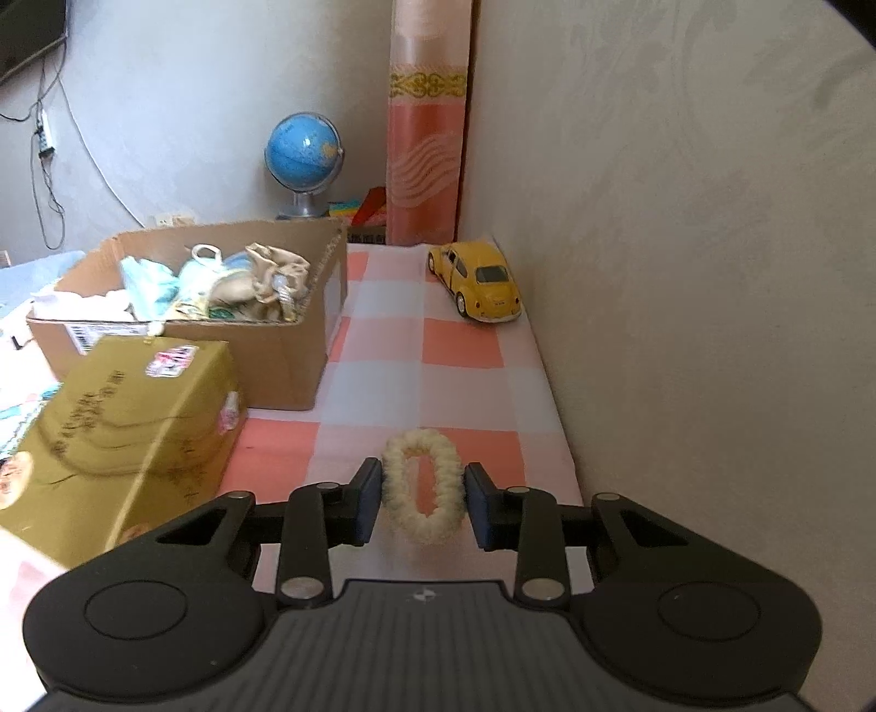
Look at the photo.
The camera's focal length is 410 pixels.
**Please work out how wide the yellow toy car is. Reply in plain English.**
Roughly 5.2 centimeters.

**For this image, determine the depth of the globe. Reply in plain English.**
It's roughly 85.8 centimeters from the lens.

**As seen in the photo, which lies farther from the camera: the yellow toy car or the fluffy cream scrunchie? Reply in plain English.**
The yellow toy car is farther.

